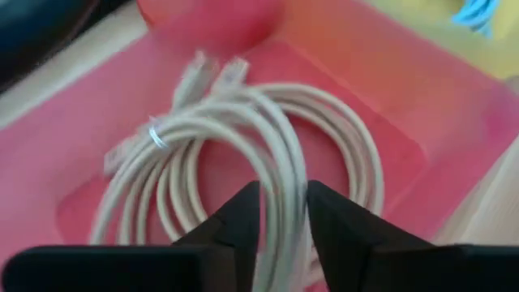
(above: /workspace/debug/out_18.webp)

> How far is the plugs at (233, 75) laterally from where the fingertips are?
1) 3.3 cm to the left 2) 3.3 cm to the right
1) 3.3 cm to the left
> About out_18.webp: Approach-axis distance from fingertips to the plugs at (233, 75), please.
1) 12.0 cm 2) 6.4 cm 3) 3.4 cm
1) 12.0 cm
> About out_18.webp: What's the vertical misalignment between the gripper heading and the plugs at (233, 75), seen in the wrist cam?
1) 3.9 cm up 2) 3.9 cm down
1) 3.9 cm up
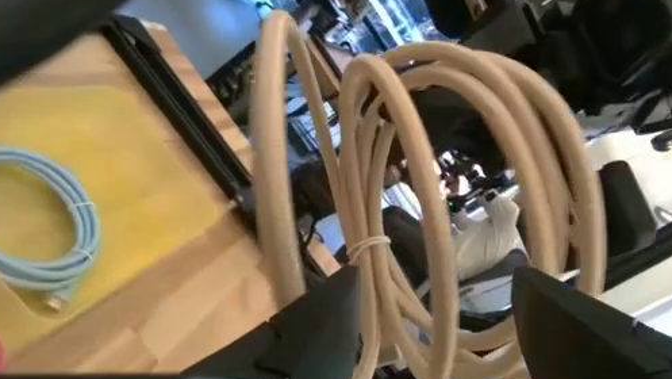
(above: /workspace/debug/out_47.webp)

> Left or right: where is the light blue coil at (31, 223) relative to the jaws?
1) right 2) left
2) left
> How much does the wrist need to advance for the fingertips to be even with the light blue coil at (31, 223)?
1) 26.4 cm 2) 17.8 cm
1) 26.4 cm
